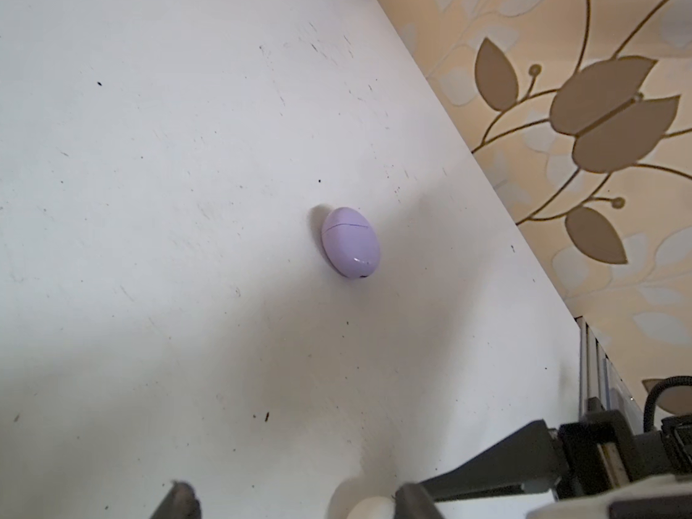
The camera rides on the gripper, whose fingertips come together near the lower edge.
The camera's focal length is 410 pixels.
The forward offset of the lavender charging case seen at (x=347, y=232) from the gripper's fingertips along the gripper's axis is 198 mm.
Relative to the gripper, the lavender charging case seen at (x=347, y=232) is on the right.
